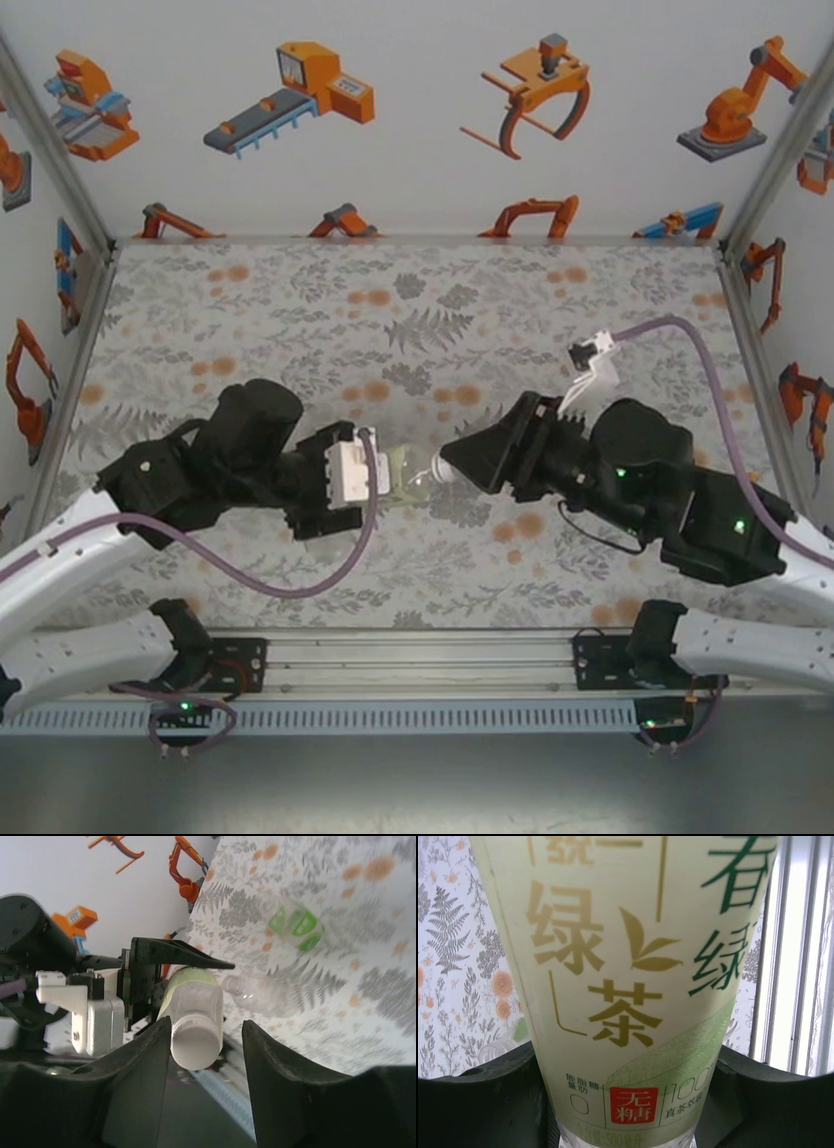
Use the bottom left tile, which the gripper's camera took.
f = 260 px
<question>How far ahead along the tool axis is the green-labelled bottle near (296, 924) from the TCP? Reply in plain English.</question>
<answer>The green-labelled bottle near (296, 924) lies ahead of the gripper tips, along the gripper axis, by 25 centimeters.</answer>
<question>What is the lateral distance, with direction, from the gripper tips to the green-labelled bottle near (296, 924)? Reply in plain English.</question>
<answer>To line the gripper up with the green-labelled bottle near (296, 924), it needs to move 13 centimeters right.</answer>
